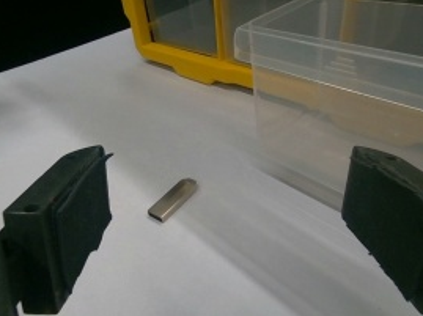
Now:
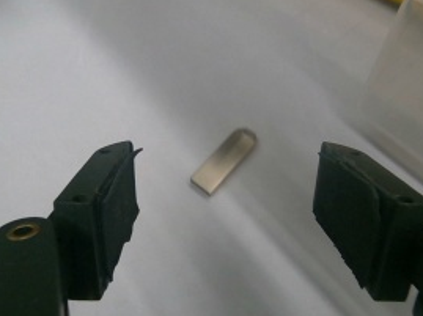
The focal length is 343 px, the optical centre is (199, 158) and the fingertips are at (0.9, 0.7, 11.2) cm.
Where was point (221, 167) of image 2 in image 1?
[171, 202]
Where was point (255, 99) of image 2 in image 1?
[196, 162]
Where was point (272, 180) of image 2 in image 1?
[210, 208]
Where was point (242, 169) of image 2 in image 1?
[187, 204]
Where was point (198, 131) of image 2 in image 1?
[153, 182]
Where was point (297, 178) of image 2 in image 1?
[231, 207]
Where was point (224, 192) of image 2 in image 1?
[173, 219]
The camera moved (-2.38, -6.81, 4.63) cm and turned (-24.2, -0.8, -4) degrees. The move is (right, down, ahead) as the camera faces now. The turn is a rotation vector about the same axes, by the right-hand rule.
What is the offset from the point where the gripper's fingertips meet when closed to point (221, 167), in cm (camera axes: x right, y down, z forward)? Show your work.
Same point in image 1: (171, 202)
Lens distortion: small
With the camera's turn undone = (171, 202) rotated by (24.2, 0.8, 4) degrees = (177, 52)
Shift in y = 52 - 167 = -115 px
Pixels from centre = 52 - 158 = -106 px
Depth = (focal length × move down - pixels from centre × move ahead) / shift = (343 × (-6.81) - (-106) × 4.63) / (-115) = (-2335.83 - (-490.78)) / (-115) = -1845.05 / (-115) = 16.0 cm
Right of the camera = (x - centre x) × depth / focal length = (221 - 199) × 16.0 / 343 = 1.0 cm
Down from the camera = (y - centre y) × depth / focal length = (167 - 158) × 16.0 / 343 = 0.4 cm
Offset = (right, down, depth) - fingertips = (1.0, 0.4, 16.0) - (0.9, 0.7, 11.2) = (0.1, -0.3, 4.8) cm
Would the fingertips close on that exact spot? no
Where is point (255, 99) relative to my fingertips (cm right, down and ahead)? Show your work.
Same point in image 1: (196, 162)
Lens distortion: small
With the camera's turn undone = (196, 162) rotated by (24.2, 0.8, 4) degrees = (206, 9)
Shift in y = 9 - 99 = -90 px
Pixels from centre = 9 - 158 = -149 px
Depth = (focal length × move down - pixels from centre × move ahead) / shift = (343 × (-6.81) - (-149) × 4.63) / (-90) = (-2335.83 - (-689.87)) / (-90) = -1645.96 / (-90) = 18.3 cm
Right of the camera = (x - centre x) × depth / focal length = (255 - 199) × 18.3 / 343 = 3.0 cm
Down from the camera = (y - centre y) × depth / focal length = (99 - 158) × 18.3 / 343 = -3.1 cm
Offset = (right, down, depth) - fingertips = (3.0, -3.1, 18.3) - (0.9, 0.7, 11.2) = (2.1, -3.8, 7.1) cm
Would the fingertips close on that exact spot? no
